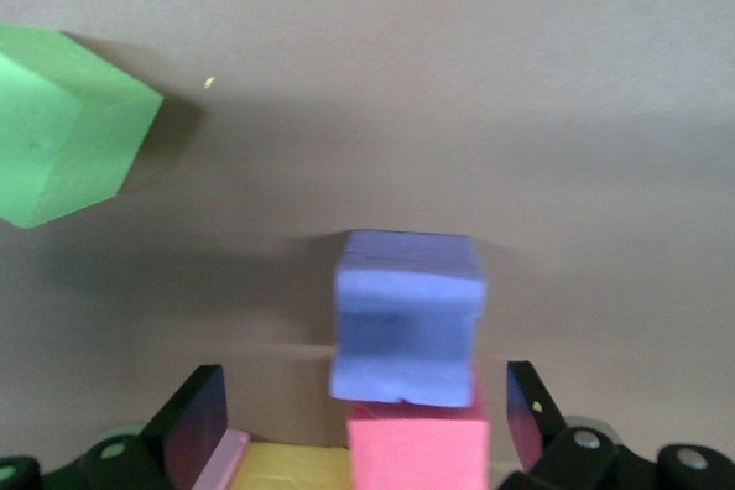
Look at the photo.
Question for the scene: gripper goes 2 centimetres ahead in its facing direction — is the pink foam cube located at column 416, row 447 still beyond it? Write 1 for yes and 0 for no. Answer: 1
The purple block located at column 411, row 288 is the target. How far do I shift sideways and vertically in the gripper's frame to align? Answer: 0.6 inches right, 0.8 inches up
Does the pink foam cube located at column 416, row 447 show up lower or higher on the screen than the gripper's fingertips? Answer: lower
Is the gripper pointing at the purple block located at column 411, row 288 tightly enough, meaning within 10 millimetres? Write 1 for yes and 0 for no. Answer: 0
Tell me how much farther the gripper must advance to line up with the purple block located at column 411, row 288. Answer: 1.0 inches
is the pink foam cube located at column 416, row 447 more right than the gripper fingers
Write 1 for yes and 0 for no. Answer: 1
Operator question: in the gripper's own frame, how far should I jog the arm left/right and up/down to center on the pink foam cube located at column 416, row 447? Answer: 0.7 inches right, 2.1 inches down
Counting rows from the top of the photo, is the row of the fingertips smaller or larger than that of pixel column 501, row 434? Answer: smaller
